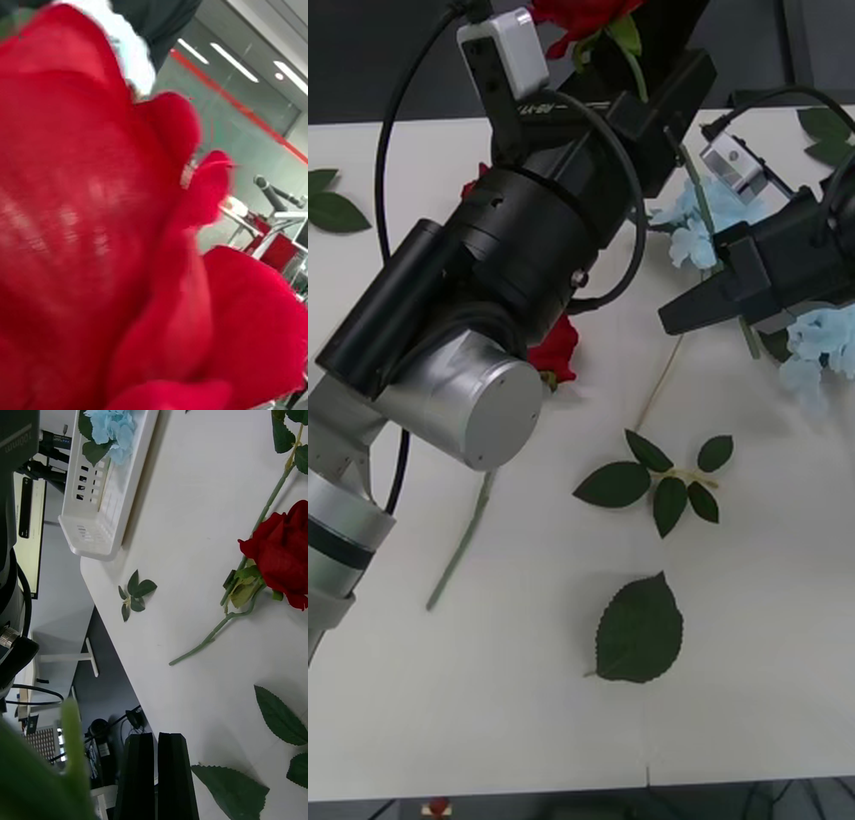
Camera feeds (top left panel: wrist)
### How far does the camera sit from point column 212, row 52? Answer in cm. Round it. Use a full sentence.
The camera sees point column 212, row 52 at a depth of 644 centimeters.

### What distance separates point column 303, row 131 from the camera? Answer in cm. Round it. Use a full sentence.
Point column 303, row 131 is at a depth of 639 centimeters.

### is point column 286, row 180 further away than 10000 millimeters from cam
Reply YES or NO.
NO.

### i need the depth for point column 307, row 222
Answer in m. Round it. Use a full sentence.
The camera is separated from point column 307, row 222 by 3.16 meters.

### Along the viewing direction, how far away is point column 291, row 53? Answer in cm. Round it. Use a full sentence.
Point column 291, row 53 is at a depth of 634 centimeters.

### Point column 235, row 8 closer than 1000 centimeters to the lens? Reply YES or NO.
YES.

